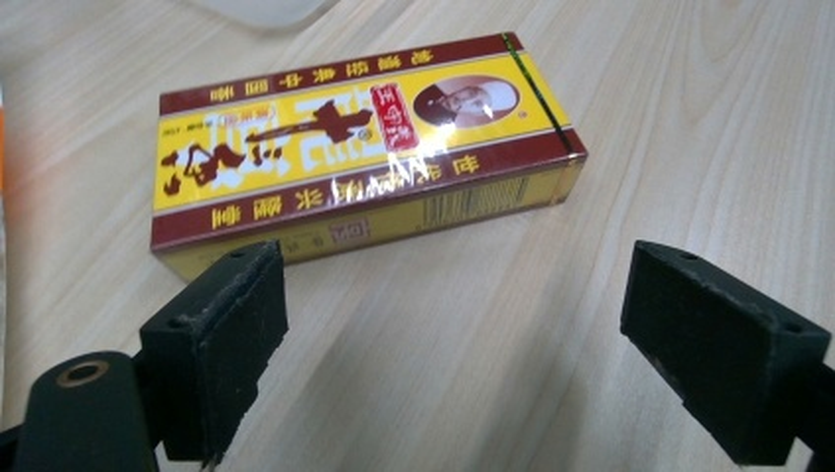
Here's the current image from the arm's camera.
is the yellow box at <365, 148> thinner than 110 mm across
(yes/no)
Yes

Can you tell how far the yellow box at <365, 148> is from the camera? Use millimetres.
122 mm

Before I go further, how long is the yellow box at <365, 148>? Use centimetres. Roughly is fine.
12 cm

